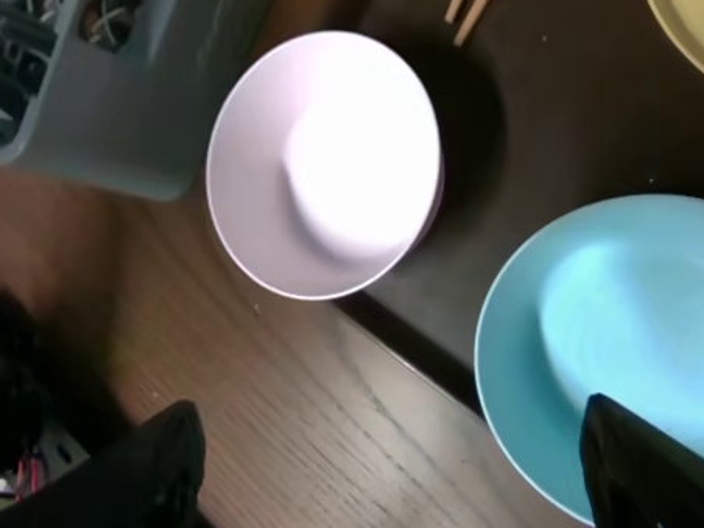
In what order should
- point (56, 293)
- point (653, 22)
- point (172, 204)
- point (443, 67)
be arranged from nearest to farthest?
point (653, 22) → point (443, 67) → point (172, 204) → point (56, 293)

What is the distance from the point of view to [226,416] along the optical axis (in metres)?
0.31

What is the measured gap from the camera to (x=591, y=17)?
217 mm

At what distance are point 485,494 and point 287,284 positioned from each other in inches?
5.42

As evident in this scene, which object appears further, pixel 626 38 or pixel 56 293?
pixel 56 293

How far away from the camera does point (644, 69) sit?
0.21 metres

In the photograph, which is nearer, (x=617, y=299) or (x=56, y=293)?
(x=617, y=299)

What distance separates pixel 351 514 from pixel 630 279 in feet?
0.61

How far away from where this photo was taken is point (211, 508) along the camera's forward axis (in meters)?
0.31

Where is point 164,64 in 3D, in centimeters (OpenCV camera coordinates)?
(-9.7, -10.4, 26.6)

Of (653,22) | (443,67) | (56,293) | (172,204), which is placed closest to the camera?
(653,22)

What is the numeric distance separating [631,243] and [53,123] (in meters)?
0.26

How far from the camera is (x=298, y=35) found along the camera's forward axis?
287mm

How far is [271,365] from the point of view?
29.4 cm

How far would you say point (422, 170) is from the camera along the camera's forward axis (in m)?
0.24

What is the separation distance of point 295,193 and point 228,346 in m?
0.10

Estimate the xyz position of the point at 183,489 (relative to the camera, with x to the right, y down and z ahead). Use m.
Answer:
(-0.030, 0.040, 0.091)

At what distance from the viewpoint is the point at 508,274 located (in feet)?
0.62

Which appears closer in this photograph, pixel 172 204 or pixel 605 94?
pixel 605 94

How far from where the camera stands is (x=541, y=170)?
0.23 meters

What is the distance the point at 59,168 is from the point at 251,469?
0.632 ft

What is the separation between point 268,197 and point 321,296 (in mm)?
78

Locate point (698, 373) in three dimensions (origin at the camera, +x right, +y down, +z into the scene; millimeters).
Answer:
(139, 44, 194)
